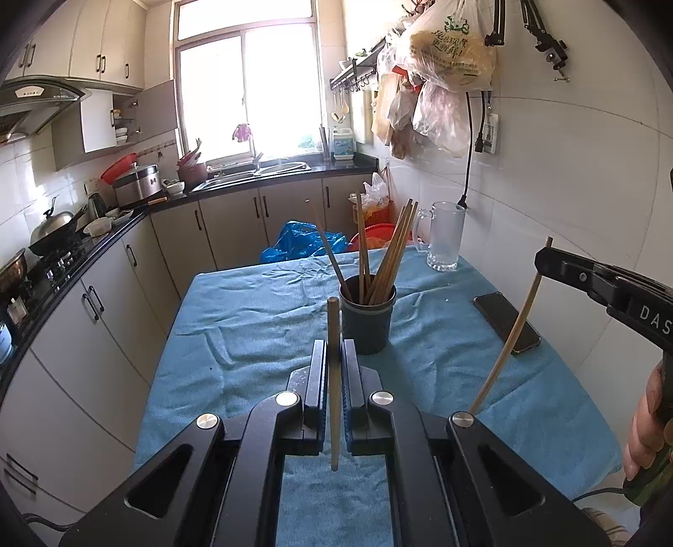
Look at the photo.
**For this image, determine the depth of point (x=350, y=84). Use feet.**
4.5

**What is the true 3D distance from point (x=192, y=269) to point (x=157, y=102) (feet)?**
4.5

**From the camera, how far is point (x=265, y=107) (feet)?**
5.3

**Estimate depth: point (x=333, y=139). Use feet.**
5.5

**the camera and point (x=351, y=178) more than 11 feet apart? (Y/N)**
N

**Please report the distance between the lens and point (x=157, y=102). Use feet.**
4.1

**what is distance of point (x=192, y=269) to the camera
Use feet.**
5.0

**Could you estimate how far point (x=292, y=194) is from the camera (feet)?**
4.7

